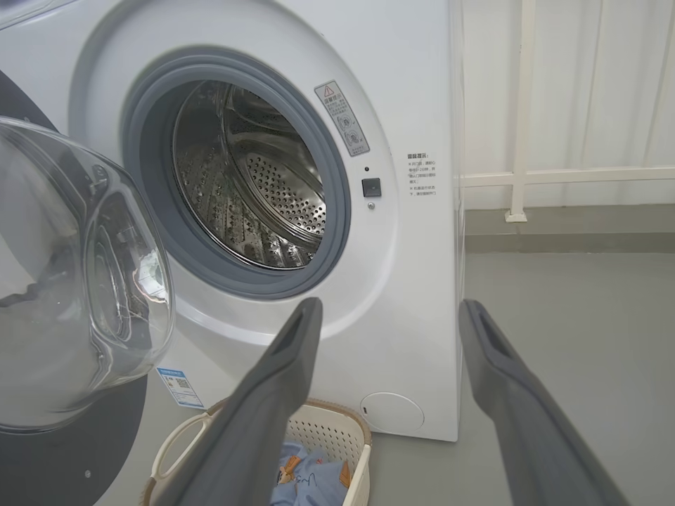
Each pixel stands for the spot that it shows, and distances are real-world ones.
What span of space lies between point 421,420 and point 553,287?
57.5cm

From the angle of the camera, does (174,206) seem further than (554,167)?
No

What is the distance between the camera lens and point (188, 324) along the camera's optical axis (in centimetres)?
58.2

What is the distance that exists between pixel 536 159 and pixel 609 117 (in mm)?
219

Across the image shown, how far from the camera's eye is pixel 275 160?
29.42 inches

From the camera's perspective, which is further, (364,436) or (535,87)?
(535,87)

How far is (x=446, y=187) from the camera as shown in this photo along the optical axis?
13.32 inches

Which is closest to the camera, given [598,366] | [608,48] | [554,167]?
[598,366]

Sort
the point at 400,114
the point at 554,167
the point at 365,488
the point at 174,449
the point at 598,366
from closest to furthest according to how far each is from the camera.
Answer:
the point at 400,114 < the point at 365,488 < the point at 174,449 < the point at 598,366 < the point at 554,167

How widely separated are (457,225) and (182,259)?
399 mm

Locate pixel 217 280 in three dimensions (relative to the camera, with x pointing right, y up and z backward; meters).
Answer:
(-0.178, -0.041, -0.538)

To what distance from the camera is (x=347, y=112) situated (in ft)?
1.16

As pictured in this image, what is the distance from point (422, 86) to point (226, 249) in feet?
1.34

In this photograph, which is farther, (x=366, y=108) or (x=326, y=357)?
(x=326, y=357)

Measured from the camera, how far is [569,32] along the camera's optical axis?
80.3 centimetres

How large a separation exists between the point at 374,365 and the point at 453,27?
41.9 centimetres

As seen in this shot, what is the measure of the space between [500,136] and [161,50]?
35.19 inches

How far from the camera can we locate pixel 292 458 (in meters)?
0.50

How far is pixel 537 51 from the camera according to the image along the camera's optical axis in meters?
0.85

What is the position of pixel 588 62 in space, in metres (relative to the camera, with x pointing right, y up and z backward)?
(0.667, 0.510, -0.818)

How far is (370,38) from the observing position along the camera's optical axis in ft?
0.99

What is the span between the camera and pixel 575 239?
37.95 inches

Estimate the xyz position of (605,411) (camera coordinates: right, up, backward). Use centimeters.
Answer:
(45.7, -27.3, -52.4)
